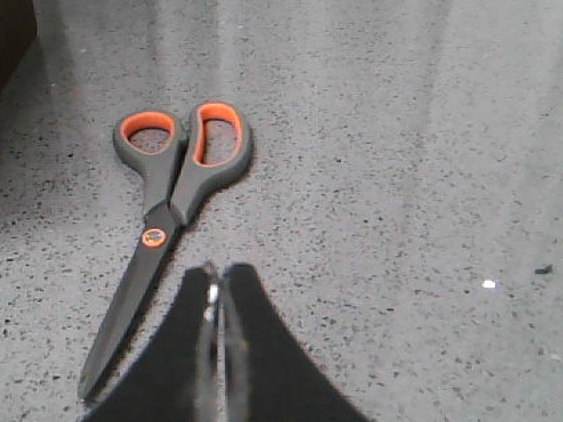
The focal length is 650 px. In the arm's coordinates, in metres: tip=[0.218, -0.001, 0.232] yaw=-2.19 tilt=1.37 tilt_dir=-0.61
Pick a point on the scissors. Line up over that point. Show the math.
Scissors: at (168, 216)
Spot straight below the gripper: below the picture
Offset right in the picture ≈ -0.027 m
Offset up in the picture ≈ 0.160 m
Picture right, in the arm's axes = (cos(yaw), sin(yaw)) = (cos(-2.19), sin(-2.19)) = (-0.580, -0.814)
Picture up, in the arm's axes = (-sin(yaw), cos(yaw)) = (0.814, -0.580)
Move = offset right * picture right + offset up * picture up = -0.027 * (-0.580, -0.814) + 0.160 * (0.814, -0.580) = (0.146, -0.071) m
Goal = tip + move = (0.218, -0.001) + (0.146, -0.071) = (0.364, -0.072) m
Length of the move = sqrt(0.146^2 + (-0.071)^2) = 0.162 m
Lined up before the move (within 0.02 m)? 0.162 >= 0.02, so no
